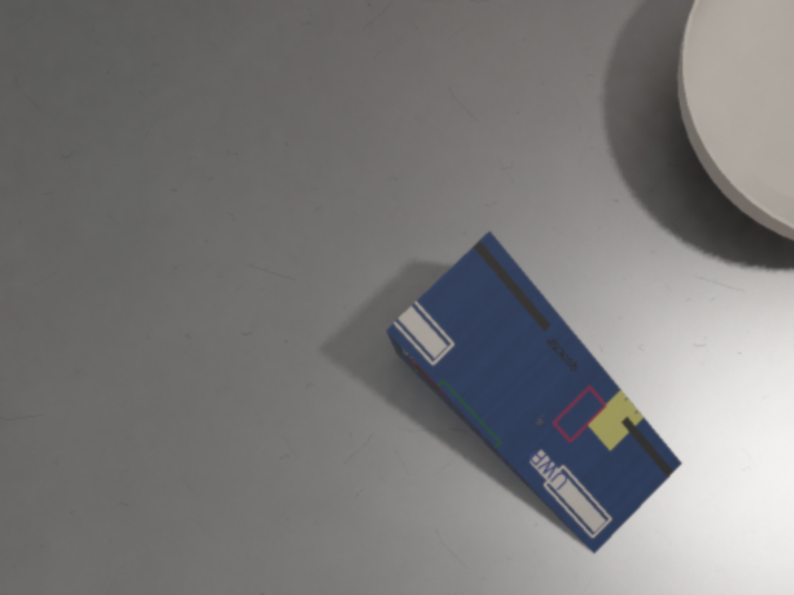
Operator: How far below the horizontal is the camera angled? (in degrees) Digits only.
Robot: 77
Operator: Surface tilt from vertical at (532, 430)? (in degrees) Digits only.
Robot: 64
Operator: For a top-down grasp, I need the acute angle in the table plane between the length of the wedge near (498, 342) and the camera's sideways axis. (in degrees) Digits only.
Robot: 46
